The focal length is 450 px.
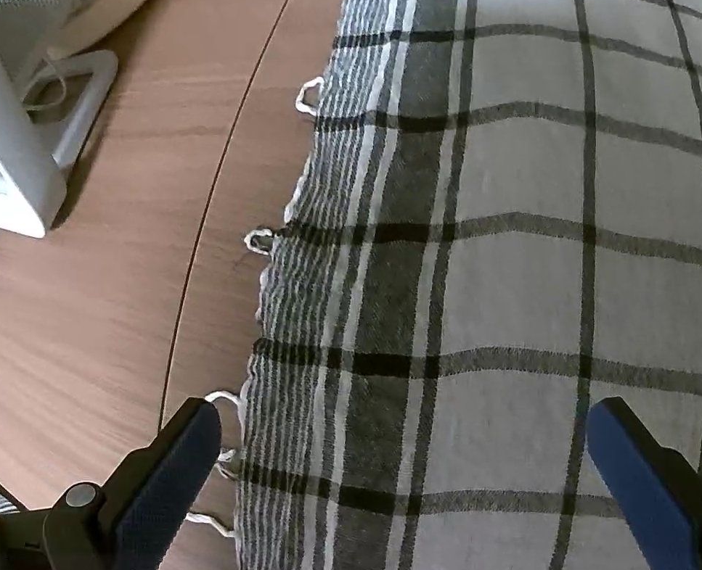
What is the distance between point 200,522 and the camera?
0.595 ft

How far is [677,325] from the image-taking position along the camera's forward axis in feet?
0.471

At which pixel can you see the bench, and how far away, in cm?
[132,160], 23.9 cm

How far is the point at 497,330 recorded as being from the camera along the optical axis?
0.163m

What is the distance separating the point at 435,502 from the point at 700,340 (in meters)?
0.126

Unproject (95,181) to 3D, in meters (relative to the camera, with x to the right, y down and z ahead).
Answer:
(-0.164, -0.063, 0.245)

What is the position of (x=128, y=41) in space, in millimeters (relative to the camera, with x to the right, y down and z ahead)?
(-177, -182, 274)

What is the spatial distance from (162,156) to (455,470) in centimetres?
21.9

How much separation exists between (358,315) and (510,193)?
79 mm

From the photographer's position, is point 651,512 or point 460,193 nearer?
point 651,512

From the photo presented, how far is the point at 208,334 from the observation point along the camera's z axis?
200mm

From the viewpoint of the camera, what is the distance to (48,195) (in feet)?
0.718

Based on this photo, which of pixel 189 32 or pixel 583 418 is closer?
pixel 583 418

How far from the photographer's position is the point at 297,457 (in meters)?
0.174

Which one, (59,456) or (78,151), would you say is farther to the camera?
(78,151)

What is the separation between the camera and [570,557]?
136 millimetres

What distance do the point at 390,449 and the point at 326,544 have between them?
2.02 inches

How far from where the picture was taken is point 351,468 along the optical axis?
0.545 feet
